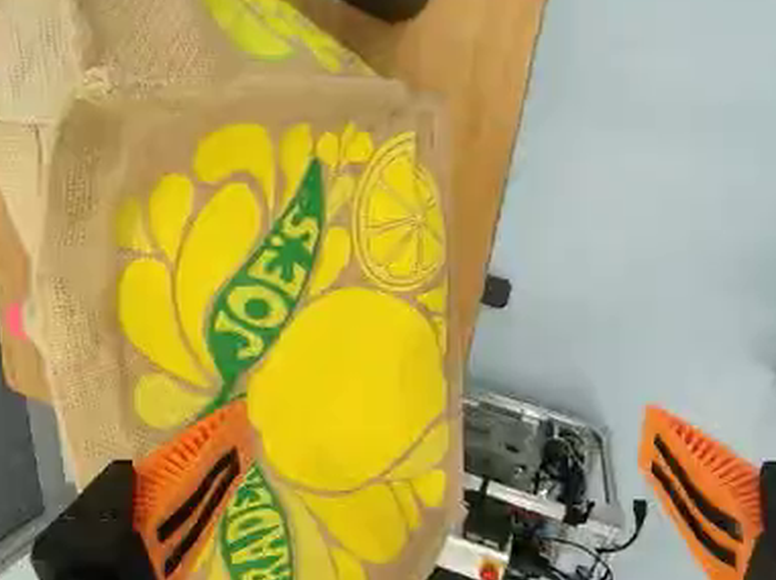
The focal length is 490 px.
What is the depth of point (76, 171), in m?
0.177
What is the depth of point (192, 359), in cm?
27.6
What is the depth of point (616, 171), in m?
1.039
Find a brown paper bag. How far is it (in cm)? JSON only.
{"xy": [229, 202], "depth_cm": 25.5}
